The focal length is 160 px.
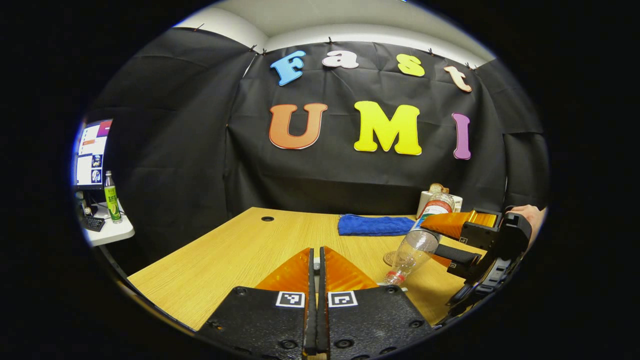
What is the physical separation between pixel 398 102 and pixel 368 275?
2.739 feet

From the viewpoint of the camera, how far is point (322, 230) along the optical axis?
54.5 cm

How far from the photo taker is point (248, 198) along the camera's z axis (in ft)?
2.687

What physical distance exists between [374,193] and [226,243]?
62.8 cm

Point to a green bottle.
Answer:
(112,197)

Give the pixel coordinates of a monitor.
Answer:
(92, 155)

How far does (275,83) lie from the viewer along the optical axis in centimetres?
75.9

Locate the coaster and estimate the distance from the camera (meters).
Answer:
[389,258], 0.348 meters

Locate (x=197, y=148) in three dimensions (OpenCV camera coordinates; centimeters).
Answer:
(-60.2, -20.1, 61.0)

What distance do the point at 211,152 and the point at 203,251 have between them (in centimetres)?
61.6

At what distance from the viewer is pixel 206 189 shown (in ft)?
2.240

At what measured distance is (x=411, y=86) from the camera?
610mm

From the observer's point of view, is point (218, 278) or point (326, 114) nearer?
point (218, 278)

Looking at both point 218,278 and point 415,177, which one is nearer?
point 218,278

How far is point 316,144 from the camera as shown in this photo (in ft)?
2.412

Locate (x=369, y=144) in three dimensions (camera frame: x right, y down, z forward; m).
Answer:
(0.235, -0.206, 0.689)

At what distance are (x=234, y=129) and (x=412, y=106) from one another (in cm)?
97.1

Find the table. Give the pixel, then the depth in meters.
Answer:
[225,260], 0.291 meters

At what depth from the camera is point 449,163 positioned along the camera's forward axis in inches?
23.74

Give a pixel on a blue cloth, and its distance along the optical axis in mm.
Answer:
(375,225), 544 mm

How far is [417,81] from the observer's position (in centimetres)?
59.5

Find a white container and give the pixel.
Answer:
[425,200]

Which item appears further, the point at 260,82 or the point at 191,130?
the point at 260,82
